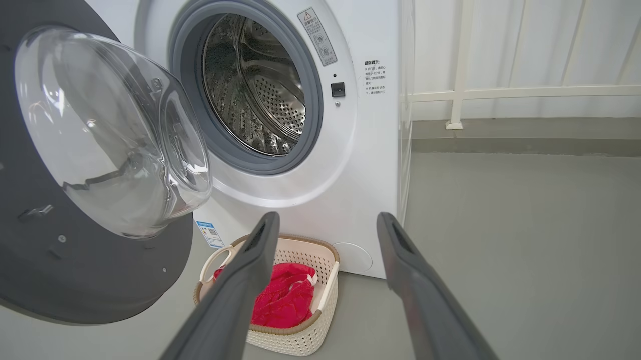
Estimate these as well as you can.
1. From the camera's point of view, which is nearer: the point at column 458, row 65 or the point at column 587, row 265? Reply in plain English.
The nearer one is the point at column 587, row 265.
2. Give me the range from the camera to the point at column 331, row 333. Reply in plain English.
The camera is 52.6 centimetres from the point at column 331, row 333.
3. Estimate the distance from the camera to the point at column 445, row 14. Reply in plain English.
Around 102.6 centimetres.
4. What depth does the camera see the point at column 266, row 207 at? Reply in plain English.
Its depth is about 58.2 centimetres.
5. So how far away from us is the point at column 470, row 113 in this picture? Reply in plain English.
That's 121.3 centimetres.
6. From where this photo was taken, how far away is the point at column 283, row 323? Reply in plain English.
I'd say 50.2 centimetres.
